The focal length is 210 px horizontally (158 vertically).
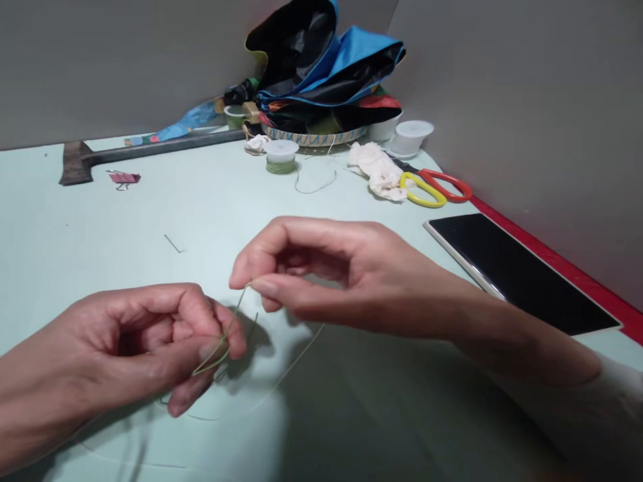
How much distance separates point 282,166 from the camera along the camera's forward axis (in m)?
0.30

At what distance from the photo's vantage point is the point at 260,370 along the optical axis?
0.16m

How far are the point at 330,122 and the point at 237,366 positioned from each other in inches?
16.47

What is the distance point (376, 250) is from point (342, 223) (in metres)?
0.02

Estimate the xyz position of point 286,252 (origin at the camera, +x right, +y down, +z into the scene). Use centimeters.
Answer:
(-2.2, 0.9, 12.9)

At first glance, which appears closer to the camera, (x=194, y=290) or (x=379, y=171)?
(x=194, y=290)

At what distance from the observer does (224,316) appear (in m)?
0.12

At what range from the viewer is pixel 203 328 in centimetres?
9.9

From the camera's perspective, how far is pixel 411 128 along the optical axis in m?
0.34

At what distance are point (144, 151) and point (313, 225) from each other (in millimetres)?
378

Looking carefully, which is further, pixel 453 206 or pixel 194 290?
pixel 453 206

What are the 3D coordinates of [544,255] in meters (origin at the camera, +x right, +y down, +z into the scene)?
(0.243, 0.021, 0.304)

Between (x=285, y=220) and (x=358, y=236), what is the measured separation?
1.37 inches

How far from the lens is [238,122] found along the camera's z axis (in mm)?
344

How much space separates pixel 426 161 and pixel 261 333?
40.0cm

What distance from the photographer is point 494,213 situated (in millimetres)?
335

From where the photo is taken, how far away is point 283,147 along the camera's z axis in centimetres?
28.4

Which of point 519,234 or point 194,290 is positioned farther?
point 519,234

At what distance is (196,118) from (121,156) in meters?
0.15

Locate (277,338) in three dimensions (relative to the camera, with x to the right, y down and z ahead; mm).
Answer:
(-37, 108, 173)

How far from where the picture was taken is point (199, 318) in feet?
0.33
